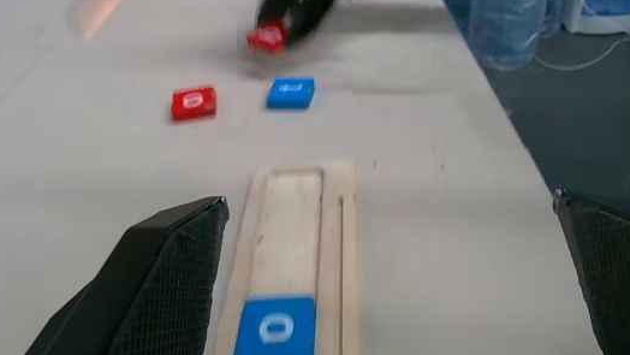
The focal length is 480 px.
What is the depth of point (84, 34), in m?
0.43
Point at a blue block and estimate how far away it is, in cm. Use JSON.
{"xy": [275, 333], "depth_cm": 18.0}
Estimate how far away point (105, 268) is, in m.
0.07
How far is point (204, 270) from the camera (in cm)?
8.8
